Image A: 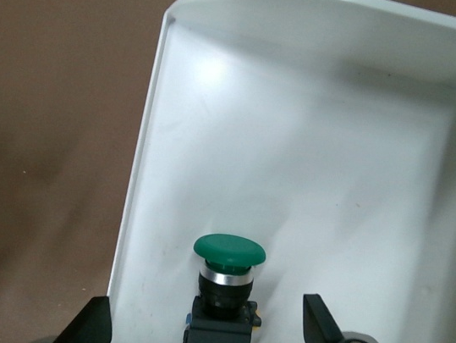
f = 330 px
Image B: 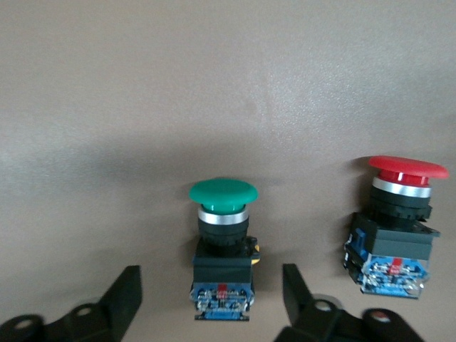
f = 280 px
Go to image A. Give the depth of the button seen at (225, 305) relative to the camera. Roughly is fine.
The depth is 0.16 m.
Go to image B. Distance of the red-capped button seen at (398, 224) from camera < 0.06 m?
no
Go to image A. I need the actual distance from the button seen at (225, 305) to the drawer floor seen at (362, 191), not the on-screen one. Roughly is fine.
I get 0.10 m.
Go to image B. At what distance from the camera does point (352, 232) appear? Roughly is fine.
About 0.17 m.
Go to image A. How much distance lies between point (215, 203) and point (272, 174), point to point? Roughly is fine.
My estimate is 0.04 m.
